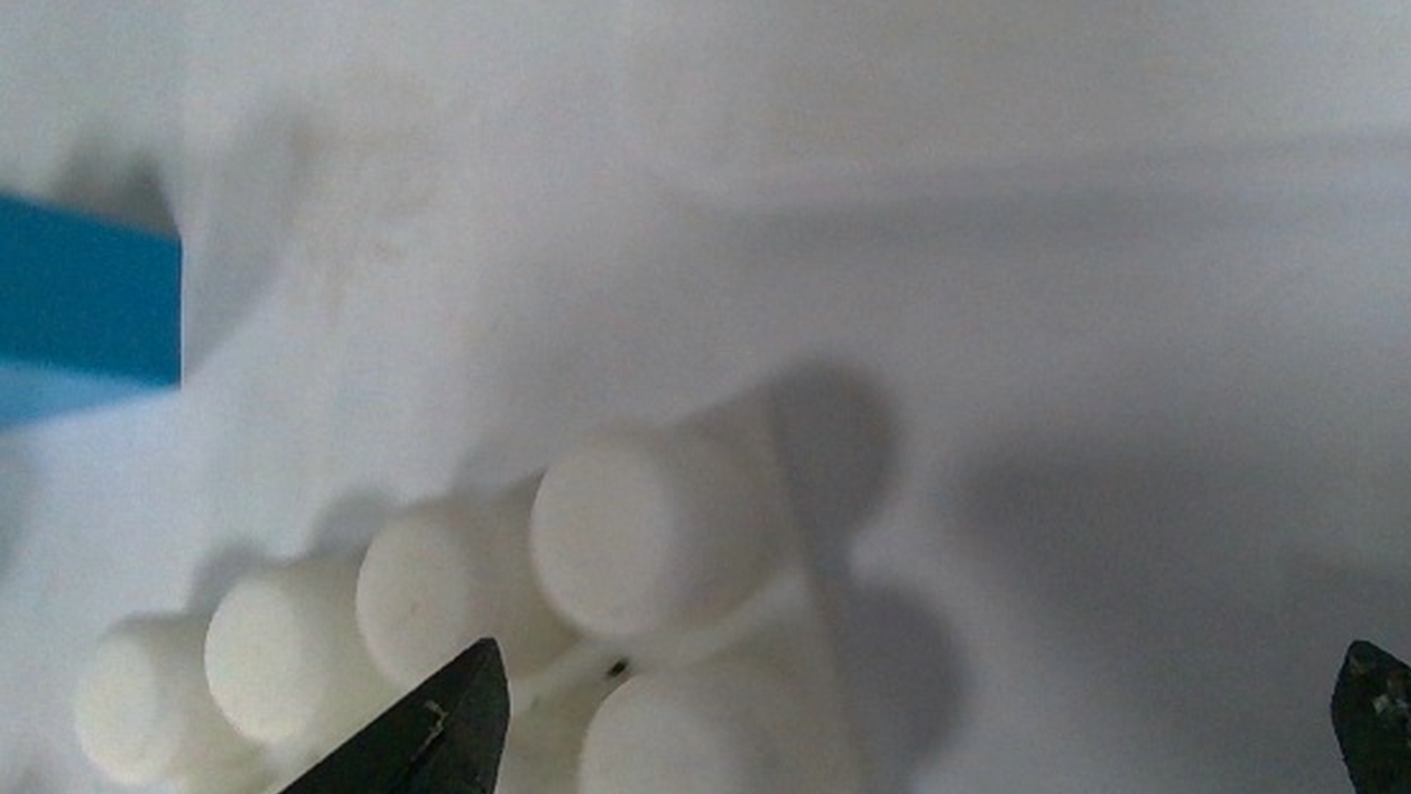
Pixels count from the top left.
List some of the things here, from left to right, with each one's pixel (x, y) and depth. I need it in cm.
1. blue box: [90, 310]; 21.1 cm
2. white cap vial: [146, 713]; 16.1 cm
3. white cap vial: [287, 659]; 14.5 cm
4. white cap vial: [440, 578]; 13.6 cm
5. white cap vial: [636, 529]; 13.2 cm

